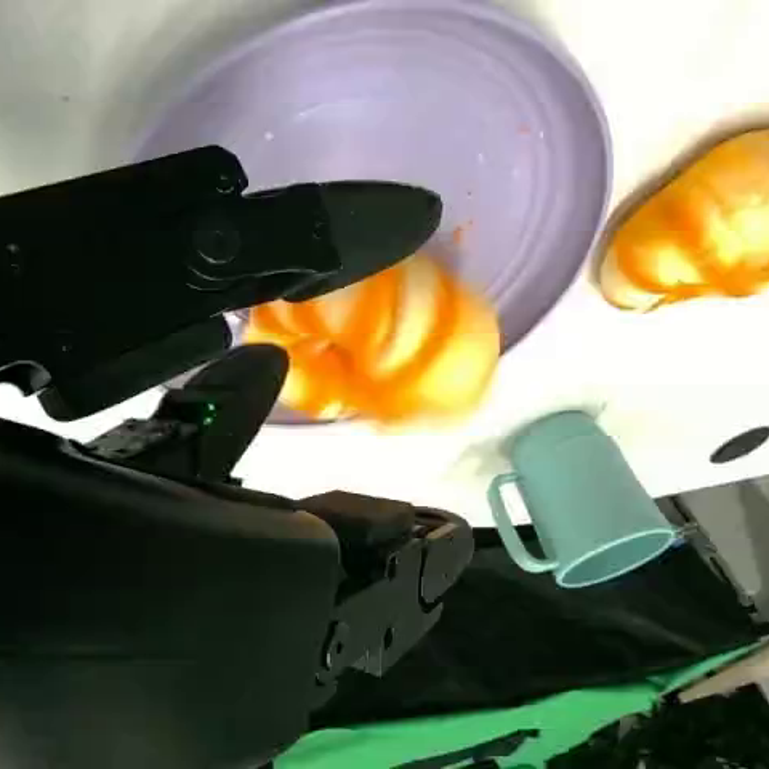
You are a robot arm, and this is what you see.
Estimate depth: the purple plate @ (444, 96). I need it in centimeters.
21.2

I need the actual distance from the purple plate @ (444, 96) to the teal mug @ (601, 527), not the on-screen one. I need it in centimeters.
26.9

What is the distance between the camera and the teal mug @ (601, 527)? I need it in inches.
14.7

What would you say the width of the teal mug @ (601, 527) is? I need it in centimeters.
9.4

